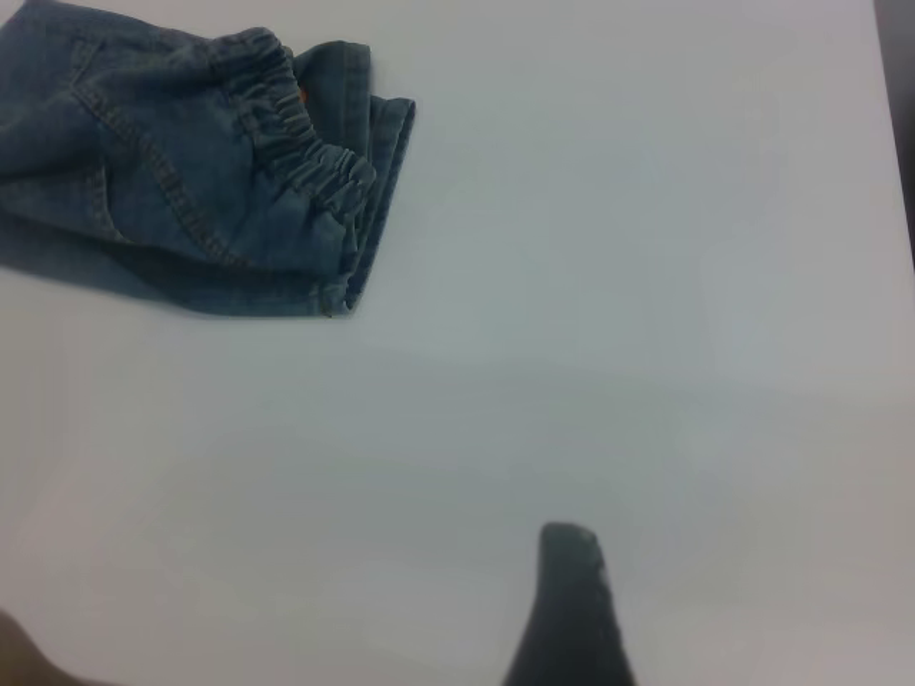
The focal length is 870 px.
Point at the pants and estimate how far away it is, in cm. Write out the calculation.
Pixel: (186, 172)
Edge pixels: (177, 302), (211, 38)
Apparent span = sqrt((211 - 177)^2 + (302 - 38)^2) = 266 px
Actual span ≈ 15.2 cm
Depth = focal length * actual span / apparent span = 870 * 15.2 / 266 = 49.7 cm
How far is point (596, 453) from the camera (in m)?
0.45
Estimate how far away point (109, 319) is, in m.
0.50
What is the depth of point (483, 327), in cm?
49.7
